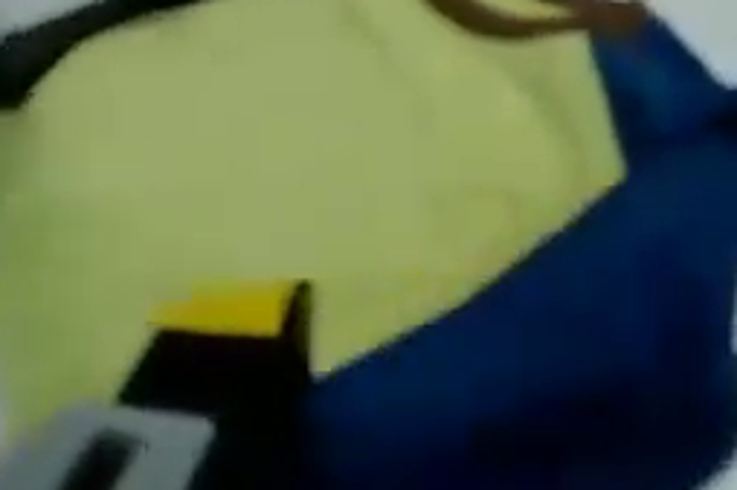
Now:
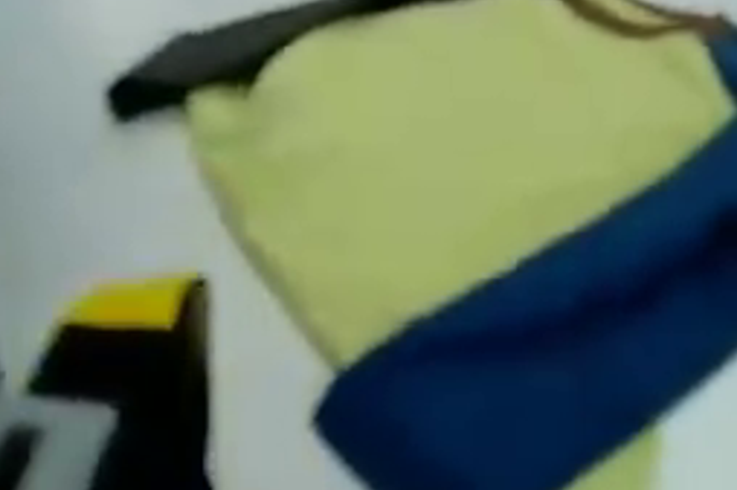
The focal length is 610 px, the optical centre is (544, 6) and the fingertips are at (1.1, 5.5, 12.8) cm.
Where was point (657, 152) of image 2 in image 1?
[505, 216]
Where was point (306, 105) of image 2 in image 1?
[67, 135]
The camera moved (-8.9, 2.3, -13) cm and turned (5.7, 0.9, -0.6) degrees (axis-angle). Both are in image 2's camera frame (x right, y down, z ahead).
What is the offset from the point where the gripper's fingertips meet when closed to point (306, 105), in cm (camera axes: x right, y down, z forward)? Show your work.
Match in image 1: (67, 135)
Lens distortion: too large to triangulate
Depth ≈ 32.7 cm
Right of the camera ≈ -13.6 cm
Down from the camera ≈ 5.7 cm
From the fingertips = (right, down, depth) - fingertips = (-13.6, 5.7, 32.7) - (1.1, 5.5, 12.8) = (-14.7, 0.2, 19.9) cm
Would closing now pinch that exact spot? no
